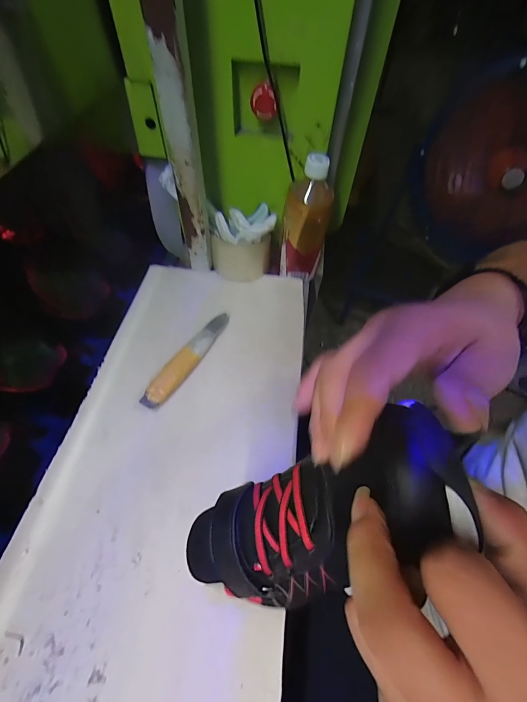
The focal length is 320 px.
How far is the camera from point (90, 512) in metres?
0.322

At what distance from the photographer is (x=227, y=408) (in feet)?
1.282

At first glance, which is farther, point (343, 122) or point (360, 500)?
point (343, 122)

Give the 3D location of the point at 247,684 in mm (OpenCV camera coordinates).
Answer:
(-13, 272, 260)

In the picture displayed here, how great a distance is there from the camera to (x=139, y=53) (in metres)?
0.367

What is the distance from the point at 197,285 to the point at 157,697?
45.6 cm

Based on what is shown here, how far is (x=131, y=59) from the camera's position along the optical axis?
0.379 metres

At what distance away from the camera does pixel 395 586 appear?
112 millimetres

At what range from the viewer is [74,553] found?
30.3cm

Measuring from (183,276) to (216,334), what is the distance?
0.136m

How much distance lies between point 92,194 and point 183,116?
1.096 ft

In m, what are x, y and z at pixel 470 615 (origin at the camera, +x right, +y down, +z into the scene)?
(0.065, 0.083, 0.100)

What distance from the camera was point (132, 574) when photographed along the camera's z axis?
296 millimetres

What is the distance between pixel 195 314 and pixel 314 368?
298mm

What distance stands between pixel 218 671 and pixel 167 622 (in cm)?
5.6

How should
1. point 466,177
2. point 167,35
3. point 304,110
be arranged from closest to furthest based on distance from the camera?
1. point 167,35
2. point 304,110
3. point 466,177

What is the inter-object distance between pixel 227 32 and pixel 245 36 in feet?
0.089

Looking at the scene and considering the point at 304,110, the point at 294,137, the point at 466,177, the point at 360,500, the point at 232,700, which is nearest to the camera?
the point at 360,500

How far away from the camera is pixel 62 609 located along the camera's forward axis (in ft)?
0.916

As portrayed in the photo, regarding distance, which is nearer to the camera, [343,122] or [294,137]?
[294,137]

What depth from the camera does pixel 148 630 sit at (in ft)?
0.905

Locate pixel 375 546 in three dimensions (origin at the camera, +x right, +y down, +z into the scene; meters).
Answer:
(0.043, 0.075, 0.123)

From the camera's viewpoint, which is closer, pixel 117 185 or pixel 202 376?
pixel 202 376
